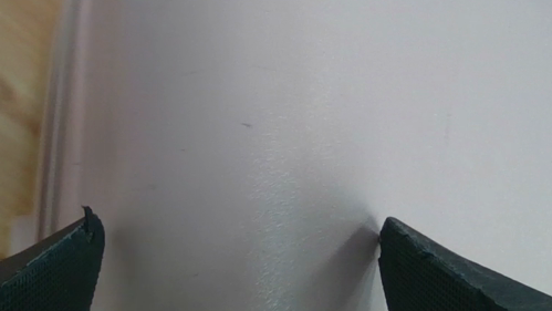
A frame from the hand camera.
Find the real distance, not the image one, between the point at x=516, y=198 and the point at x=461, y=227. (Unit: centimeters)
Straight line: 3.7 cm.
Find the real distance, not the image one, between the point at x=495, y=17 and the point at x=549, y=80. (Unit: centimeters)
Straight line: 4.2 cm.
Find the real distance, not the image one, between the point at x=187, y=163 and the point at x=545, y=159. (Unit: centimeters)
Straight line: 16.5 cm.
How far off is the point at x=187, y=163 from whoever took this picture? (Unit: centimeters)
I'd estimate 14.2 cm.
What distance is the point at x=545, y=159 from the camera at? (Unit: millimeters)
It's 219 mm away.
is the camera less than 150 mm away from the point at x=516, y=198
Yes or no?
no
